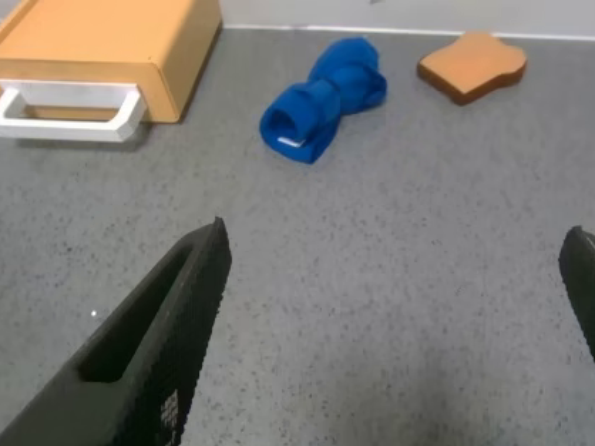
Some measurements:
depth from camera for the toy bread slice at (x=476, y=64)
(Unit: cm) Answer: 54.9 cm
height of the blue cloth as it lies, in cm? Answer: 5.6 cm
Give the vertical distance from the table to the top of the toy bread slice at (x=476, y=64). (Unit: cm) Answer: 2.3 cm
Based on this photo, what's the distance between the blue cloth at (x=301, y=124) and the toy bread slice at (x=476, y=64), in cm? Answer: 23.8 cm
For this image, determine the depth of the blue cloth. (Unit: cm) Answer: 45.8 cm
